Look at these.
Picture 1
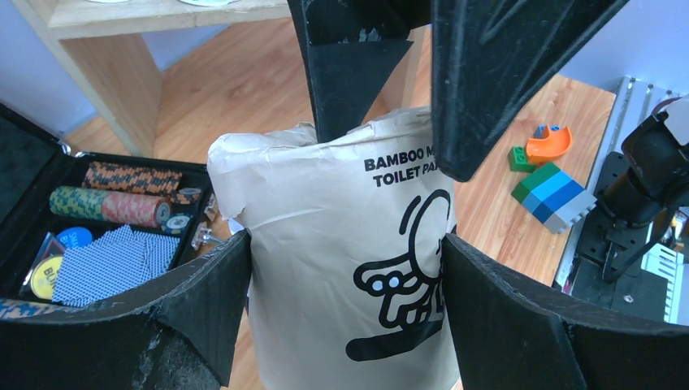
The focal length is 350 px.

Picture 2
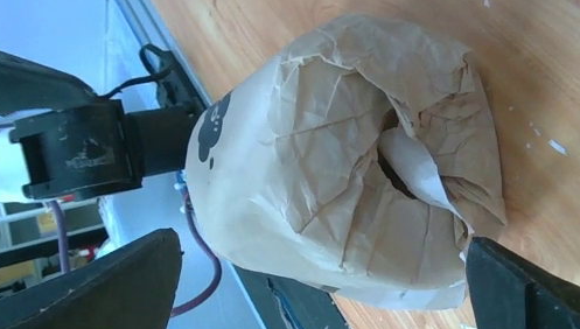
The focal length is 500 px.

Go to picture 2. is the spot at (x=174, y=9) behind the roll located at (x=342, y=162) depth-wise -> yes
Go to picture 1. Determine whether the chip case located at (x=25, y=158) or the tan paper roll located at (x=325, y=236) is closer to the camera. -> the tan paper roll
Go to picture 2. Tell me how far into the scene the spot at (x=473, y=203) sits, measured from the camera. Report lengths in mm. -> 190mm
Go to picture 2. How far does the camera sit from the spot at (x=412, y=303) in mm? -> 196mm
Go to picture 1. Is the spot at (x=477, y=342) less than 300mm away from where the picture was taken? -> yes
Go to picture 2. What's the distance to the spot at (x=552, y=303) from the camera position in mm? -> 85mm
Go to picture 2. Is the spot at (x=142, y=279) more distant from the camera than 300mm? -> no
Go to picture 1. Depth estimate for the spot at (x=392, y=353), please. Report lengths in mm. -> 128mm
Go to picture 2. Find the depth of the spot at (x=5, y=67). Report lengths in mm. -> 211mm
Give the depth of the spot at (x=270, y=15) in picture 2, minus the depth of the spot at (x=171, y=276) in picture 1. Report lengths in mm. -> 276mm
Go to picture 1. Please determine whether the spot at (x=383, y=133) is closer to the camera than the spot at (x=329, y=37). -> yes
